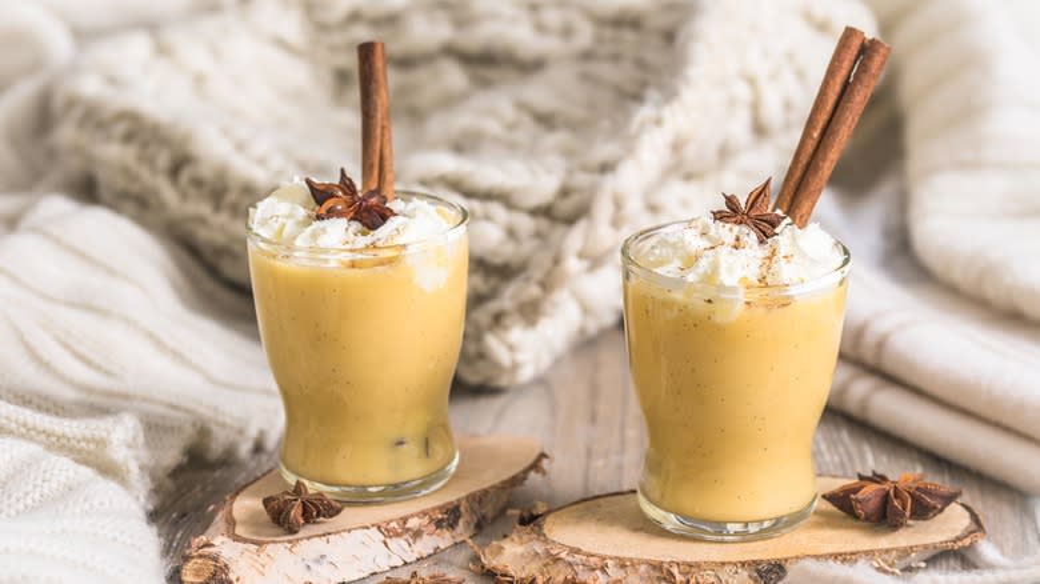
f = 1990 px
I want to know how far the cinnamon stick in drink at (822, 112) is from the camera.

0.604 m

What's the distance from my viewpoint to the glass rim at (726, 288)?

0.568 m

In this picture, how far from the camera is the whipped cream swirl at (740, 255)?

0.574 m

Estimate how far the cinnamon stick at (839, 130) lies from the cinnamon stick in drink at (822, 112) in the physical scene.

0.007 m

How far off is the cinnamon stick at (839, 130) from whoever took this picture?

0.604 m

